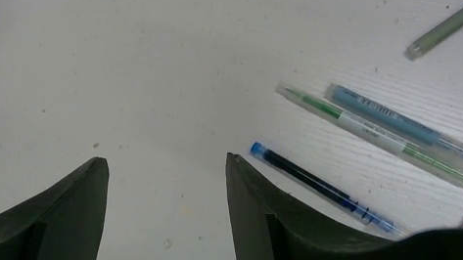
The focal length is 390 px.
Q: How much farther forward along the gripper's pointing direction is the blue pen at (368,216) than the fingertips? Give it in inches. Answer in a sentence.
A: Only counting the approach direction, the blue pen at (368,216) is forward of the fingertip plane by 1.3 in.
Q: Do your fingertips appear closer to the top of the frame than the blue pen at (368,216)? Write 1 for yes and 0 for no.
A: 1.
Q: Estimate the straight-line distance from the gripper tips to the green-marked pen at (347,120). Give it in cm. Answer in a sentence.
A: The distance separating the green-marked pen at (347,120) from the fingertips is 18.8 cm.
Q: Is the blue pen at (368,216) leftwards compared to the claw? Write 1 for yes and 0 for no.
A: 0
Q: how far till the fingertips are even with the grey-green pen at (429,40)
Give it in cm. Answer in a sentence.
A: Looking down the gripper's axis, the fingertips are behind the grey-green pen at (429,40) by 14.1 cm.
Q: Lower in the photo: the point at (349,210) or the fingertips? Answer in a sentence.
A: In the photo, the point at (349,210) appears lower than the fingertips.
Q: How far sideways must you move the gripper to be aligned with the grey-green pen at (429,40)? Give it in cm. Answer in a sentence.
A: The left/right displacement of the grey-green pen at (429,40) relative to the tool tip is 19.0 cm to the right.
